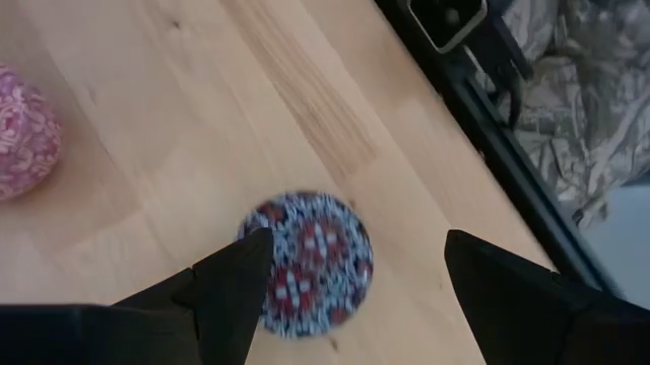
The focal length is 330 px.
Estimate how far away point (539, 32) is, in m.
0.570
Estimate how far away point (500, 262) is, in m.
0.079
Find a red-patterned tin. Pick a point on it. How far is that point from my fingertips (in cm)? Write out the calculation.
Where the fingertips would meet: at (358, 243), depth ≈ 11.0 cm
Red-patterned tin: at (309, 261), depth ≈ 13.6 cm
Forward = object depth − fingertip depth = 13.6 − 11.0 = 2.6 cm
Right of the fingertips ≈ -1.8 cm
Down from the fingertips ≈ 1.2 cm
Total distance = √(forward² + right² + down²) = √(2.6² + (-1.8)² + 1.2²) = 3.4 cm
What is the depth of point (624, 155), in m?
0.554
